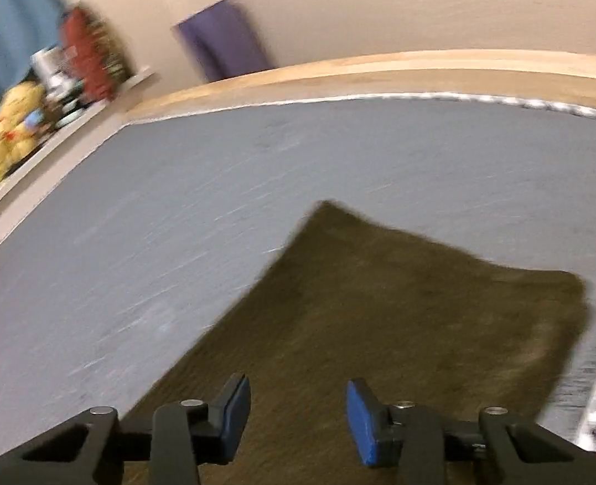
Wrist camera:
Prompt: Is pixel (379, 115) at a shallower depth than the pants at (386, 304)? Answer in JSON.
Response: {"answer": false}

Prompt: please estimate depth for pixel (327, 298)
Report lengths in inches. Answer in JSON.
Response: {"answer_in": 12.6}

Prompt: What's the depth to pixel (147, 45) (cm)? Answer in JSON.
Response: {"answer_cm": 145.0}

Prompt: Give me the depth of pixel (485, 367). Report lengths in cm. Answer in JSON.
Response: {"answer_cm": 22.4}

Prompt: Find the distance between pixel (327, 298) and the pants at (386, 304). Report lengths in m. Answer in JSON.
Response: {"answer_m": 0.049}

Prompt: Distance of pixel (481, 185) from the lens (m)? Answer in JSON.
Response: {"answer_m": 0.360}

